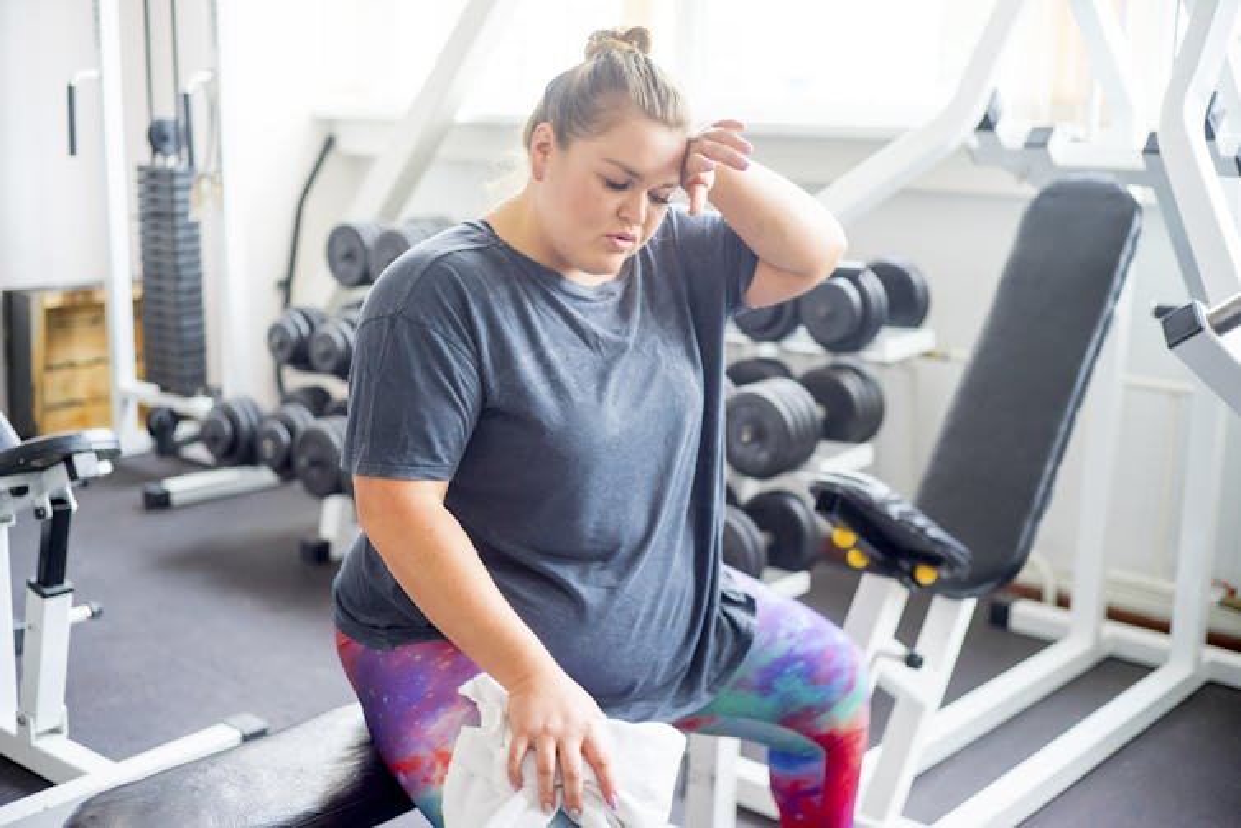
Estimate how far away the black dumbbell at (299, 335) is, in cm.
371.5
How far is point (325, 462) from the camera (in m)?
3.40
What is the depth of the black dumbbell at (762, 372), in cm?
327.3
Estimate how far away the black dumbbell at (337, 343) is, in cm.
355.3
